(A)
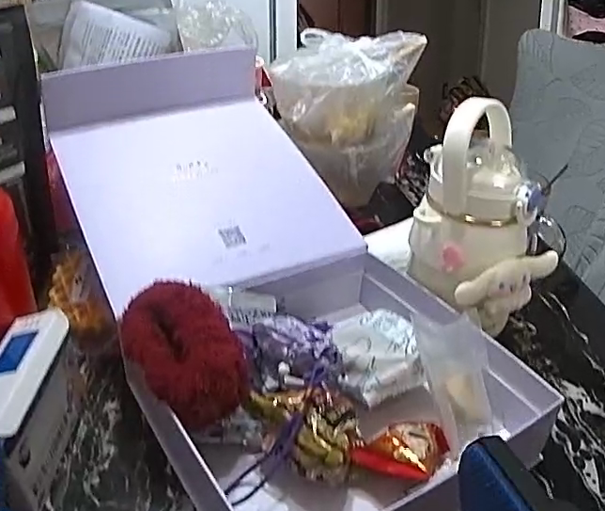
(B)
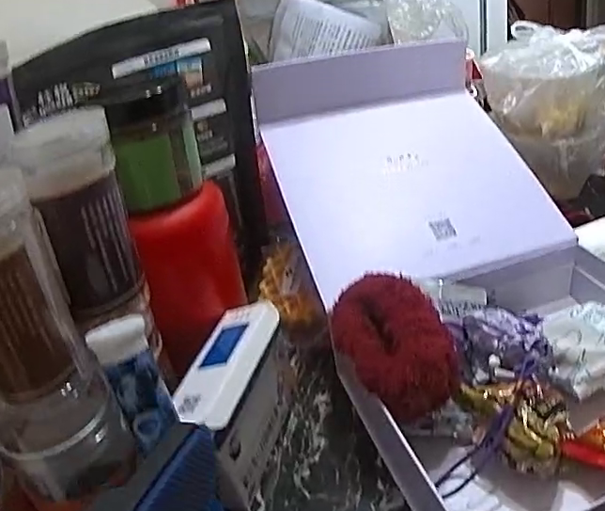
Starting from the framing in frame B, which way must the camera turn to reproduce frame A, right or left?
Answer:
right
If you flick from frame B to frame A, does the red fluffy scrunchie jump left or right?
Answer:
left
